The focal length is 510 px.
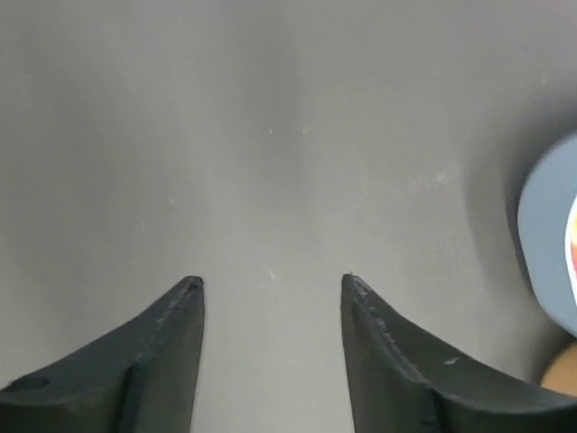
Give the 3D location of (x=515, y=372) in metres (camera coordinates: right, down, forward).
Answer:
(0.118, 0.081, 0.266)

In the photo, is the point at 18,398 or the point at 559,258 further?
the point at 559,258

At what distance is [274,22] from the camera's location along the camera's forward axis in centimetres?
20.8

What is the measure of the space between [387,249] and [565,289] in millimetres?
75

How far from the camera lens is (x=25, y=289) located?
0.218 metres

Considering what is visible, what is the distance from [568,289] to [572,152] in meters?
0.057

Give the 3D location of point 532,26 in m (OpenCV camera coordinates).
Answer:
(0.105, -0.082, 0.224)

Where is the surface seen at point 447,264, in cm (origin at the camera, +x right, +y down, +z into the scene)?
(7.6, 2.3, 24.5)

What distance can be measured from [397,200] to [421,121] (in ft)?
0.120

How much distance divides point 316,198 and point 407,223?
45mm

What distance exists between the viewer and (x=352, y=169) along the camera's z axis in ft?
0.746

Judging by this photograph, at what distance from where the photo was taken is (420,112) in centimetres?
22.6

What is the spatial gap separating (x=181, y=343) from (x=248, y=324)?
0.127 metres

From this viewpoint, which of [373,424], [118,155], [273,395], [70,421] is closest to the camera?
[70,421]

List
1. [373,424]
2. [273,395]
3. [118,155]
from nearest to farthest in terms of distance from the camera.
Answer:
[373,424]
[118,155]
[273,395]

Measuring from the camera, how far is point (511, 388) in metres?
0.070

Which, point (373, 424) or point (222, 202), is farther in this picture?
point (222, 202)

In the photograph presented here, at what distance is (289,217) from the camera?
228 mm

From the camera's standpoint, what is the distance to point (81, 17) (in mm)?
197

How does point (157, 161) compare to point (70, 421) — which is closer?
point (70, 421)

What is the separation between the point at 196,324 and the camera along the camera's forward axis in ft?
0.444

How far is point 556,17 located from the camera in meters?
0.224

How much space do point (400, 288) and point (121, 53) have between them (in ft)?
0.533
